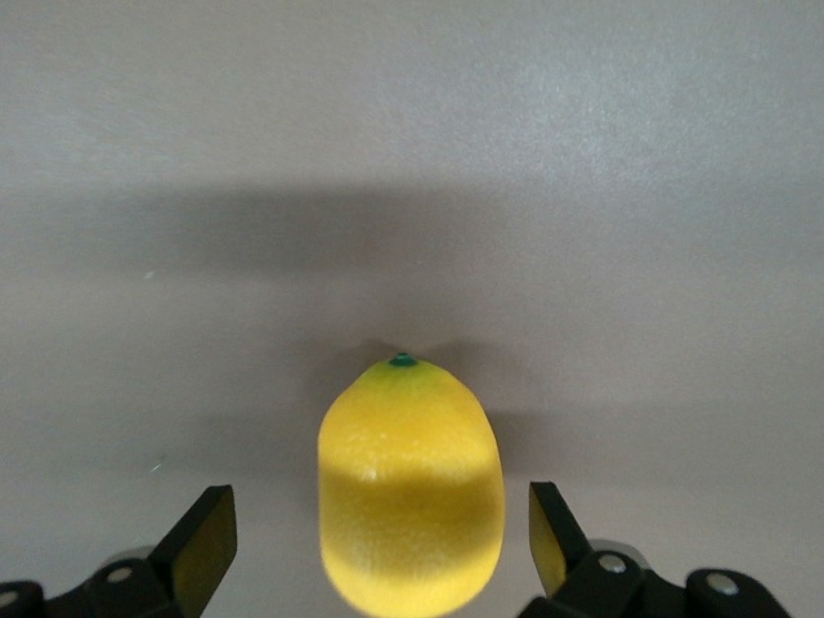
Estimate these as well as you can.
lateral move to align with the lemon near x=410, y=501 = Right by 0.009 m.
